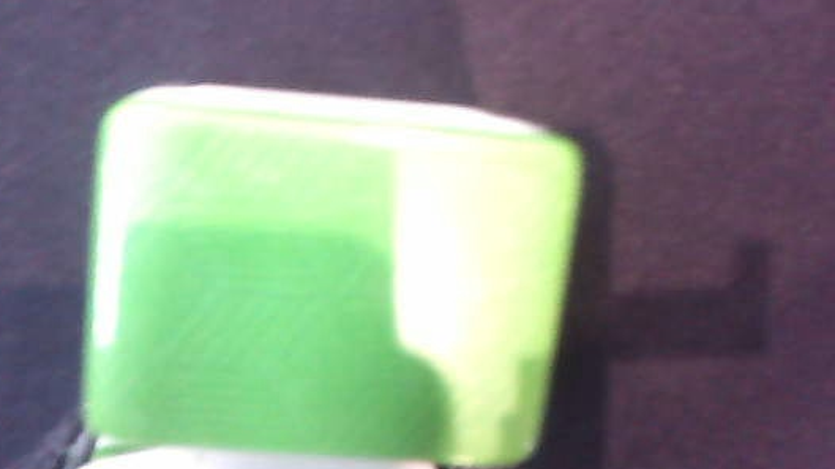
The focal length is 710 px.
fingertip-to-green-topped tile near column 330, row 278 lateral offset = 0.8 cm right
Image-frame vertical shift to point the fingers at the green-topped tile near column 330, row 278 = Up
